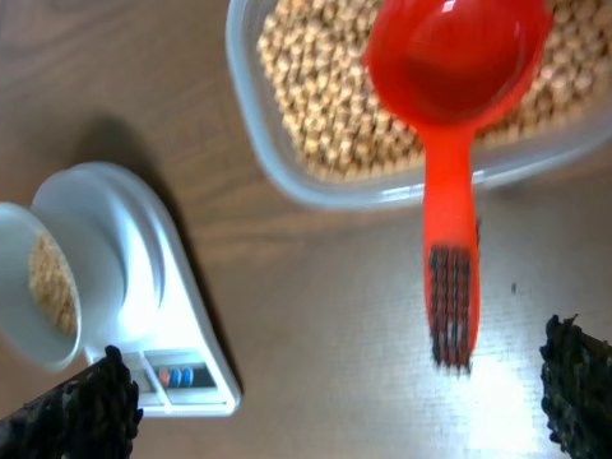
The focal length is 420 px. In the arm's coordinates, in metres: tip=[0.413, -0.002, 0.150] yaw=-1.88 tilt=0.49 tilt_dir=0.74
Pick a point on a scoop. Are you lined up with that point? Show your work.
Scoop: pixel (453, 55)
Where the gripper would land: (443, 239)
Offset right in the picture ≈ 0.008 m
Offset up in the picture ≈ 0.089 m
Picture right, in the arm's axes = (cos(yaw), sin(yaw)) = (cos(-1.88), sin(-1.88)) = (-0.304, -0.953)
Picture up, in the arm's axes = (-sin(yaw), cos(yaw)) = (0.953, -0.304)
Move = offset right × picture right + offset up × picture up = 0.008 × (-0.304, -0.953) + 0.089 × (0.953, -0.304) = (0.082, -0.035) m
New position = tip + move = (0.413, -0.002) + (0.082, -0.035) = (0.495, -0.037) m
Distance to move = √(0.082² + (-0.035)²) = 0.089 m
Lined up (within 0.02 m)? 0.089 ≥ 0.02, so no
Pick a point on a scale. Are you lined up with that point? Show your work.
Scale: pixel (162, 333)
Where the gripper would land: (443, 239)
Offset right in the picture ≈ -0.209 m
Offset up in the picture ≈ -0.094 m
Picture right, in the arm's axes = (cos(yaw), sin(yaw)) = (cos(-1.88), sin(-1.88)) = (-0.304, -0.953)
Picture up, in the arm's axes = (-sin(yaw), cos(yaw)) = (0.953, -0.304)
Move = offset right × picture right + offset up × picture up = -0.209 × (-0.304, -0.953) + (-0.094) × (0.953, -0.304) = (-0.026, 0.228) m
New position = tip + move = (0.413, -0.002) + (-0.026, 0.228) = (0.387, 0.226) m
Distance to move = √((-0.026)² + 0.228²) = 0.229 m
Lined up (within 0.02 m)? 0.229 ≥ 0.02, so no
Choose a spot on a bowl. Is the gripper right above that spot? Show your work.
Bowl: pixel (28, 330)
Where the gripper would land: (443, 239)
Offset right in the picture ≈ -0.298 m
Offset up in the picture ≈ -0.089 m
Picture right, in the arm's axes = (cos(yaw), sin(yaw)) = (cos(-1.88), sin(-1.88)) = (-0.304, -0.953)
Picture up, in the arm's axes = (-sin(yaw), cos(yaw)) = (0.953, -0.304)
Move = offset right × picture right + offset up × picture up = -0.298 × (-0.304, -0.953) + (-0.089) × (0.953, -0.304) = (0.006, 0.311) m
New position = tip + move = (0.413, -0.002) + (0.006, 0.311) = (0.419, 0.309) m
Distance to move = √(0.006² + 0.311²) = 0.311 m
Lined up (within 0.02 m)? 0.311 ≥ 0.02, so no
